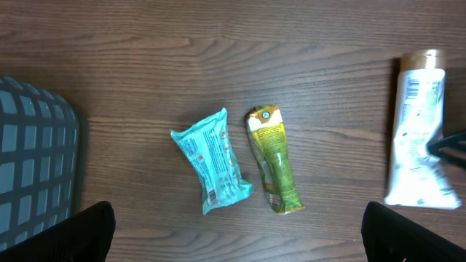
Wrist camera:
Q1. What vertical direction in the picture is the barcode label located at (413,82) from the packet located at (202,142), up or down?
[a] up
[b] down
A1. [a]

Q2. Is the direct distance between the grey basket located at (39,121) and the gripper's fingertips at most 20cm?
[a] Yes
[b] No
A2. [b]

Q3. Which horizontal direction in the frame leads the packet to the grey basket located at (39,121)?
[a] right
[b] left
A3. [b]

Q4. Keeping the gripper fixed, which way in the image must the barcode label be moved to line up with it: left or right?
[a] right
[b] left
A4. [b]

